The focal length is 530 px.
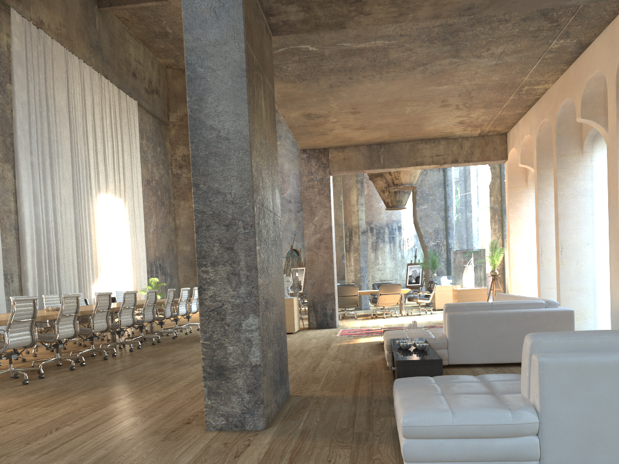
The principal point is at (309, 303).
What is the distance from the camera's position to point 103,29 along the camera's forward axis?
19431mm

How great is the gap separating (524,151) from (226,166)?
791 cm

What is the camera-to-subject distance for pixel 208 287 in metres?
3.81

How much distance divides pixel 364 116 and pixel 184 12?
5.92m

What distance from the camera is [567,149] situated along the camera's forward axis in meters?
8.03

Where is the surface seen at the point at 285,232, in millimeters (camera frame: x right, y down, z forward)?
(-1142, -3423, 25417)

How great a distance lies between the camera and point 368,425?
3.80 meters

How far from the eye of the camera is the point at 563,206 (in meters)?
8.08

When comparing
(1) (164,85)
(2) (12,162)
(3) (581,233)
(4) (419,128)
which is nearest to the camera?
(3) (581,233)

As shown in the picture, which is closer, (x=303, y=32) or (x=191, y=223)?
(x=303, y=32)

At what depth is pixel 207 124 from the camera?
3754 millimetres

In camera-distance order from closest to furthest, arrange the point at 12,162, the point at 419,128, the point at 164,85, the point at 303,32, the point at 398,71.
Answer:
the point at 303,32 < the point at 398,71 < the point at 419,128 < the point at 12,162 < the point at 164,85

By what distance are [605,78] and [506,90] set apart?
5.56 feet

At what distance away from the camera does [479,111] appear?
923cm

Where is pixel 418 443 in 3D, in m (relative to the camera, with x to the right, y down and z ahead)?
(0.56, 0.72, 2.73)

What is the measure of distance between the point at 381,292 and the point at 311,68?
7.14m

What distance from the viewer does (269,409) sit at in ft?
13.0

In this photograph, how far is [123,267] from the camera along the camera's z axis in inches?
781

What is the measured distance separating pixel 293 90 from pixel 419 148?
13.5 ft

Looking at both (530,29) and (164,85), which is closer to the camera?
(530,29)

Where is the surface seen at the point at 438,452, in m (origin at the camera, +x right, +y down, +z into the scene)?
(0.66, 0.76, 2.71)

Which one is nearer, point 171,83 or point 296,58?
point 296,58

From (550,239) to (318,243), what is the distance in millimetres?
4582
